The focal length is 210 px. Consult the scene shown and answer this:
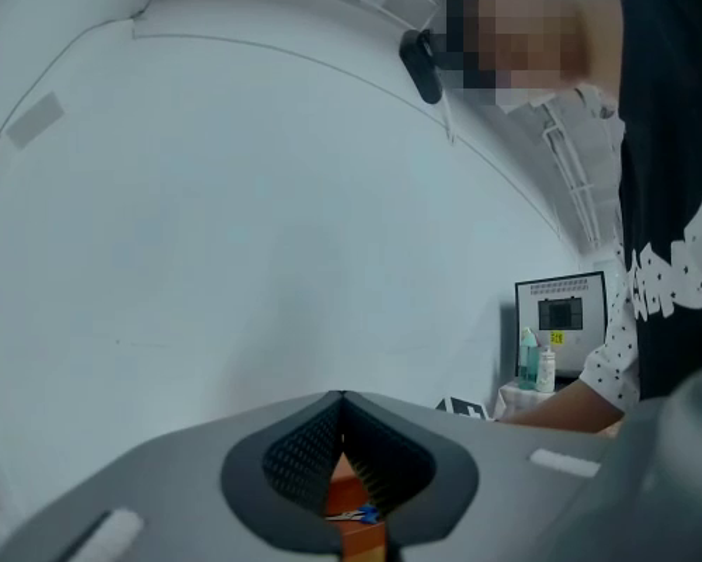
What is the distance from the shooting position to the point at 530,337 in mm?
750

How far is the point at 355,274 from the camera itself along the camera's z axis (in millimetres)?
618

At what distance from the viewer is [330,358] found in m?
0.54

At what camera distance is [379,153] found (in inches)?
29.27

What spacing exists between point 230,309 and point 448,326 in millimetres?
746

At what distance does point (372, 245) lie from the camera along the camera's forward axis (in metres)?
0.66

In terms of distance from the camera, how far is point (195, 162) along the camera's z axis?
439 mm

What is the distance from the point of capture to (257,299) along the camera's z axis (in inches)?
18.89

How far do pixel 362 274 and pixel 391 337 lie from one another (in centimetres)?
21.7

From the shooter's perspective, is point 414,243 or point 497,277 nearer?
point 414,243

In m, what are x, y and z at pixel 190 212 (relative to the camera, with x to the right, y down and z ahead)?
(-0.387, -0.169, 0.425)

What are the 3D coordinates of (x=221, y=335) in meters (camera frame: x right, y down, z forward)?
(-0.295, 0.123, 0.427)

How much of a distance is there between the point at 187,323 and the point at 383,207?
669 mm

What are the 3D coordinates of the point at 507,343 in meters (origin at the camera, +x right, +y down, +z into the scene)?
(0.877, 0.342, 1.018)

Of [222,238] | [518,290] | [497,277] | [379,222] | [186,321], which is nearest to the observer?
[186,321]

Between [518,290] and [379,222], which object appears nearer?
[379,222]

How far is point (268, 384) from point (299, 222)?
1.399 feet

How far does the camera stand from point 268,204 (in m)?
0.52

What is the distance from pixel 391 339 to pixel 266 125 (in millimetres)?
774

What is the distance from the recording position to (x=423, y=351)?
702 millimetres

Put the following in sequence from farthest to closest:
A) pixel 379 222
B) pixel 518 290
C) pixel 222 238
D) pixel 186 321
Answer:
pixel 518 290, pixel 379 222, pixel 222 238, pixel 186 321

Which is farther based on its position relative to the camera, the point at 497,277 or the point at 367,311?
the point at 497,277

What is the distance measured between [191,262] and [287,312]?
0.26 m
